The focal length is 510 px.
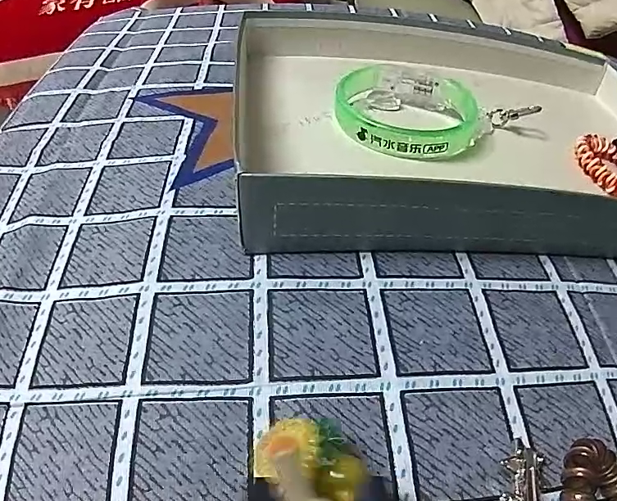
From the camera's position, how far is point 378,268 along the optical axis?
18.6 cm

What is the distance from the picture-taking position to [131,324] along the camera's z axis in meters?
0.159

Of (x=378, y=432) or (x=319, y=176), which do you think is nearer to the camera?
(x=378, y=432)

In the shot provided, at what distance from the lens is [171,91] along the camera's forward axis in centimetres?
29.1

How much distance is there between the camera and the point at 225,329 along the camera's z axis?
160 mm

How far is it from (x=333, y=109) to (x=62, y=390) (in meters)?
0.201

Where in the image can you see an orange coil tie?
[614,164]

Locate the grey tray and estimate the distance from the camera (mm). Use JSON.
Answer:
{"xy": [479, 221], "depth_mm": 184}

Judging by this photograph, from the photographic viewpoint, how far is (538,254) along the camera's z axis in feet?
0.658

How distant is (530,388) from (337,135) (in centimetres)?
15.5

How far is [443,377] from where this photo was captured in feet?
0.498

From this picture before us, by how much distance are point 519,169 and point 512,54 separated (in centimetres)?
15.4

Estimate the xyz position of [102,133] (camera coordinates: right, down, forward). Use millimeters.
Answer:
(-109, -67, 252)

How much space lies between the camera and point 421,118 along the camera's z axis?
275mm

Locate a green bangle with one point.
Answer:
(406, 119)

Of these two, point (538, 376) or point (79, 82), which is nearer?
point (538, 376)

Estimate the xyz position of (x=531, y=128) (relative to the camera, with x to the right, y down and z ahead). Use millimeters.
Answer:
(134, -81, 286)

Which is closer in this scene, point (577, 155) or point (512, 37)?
point (577, 155)

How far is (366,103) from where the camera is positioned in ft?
0.913

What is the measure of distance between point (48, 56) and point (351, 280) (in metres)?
0.971
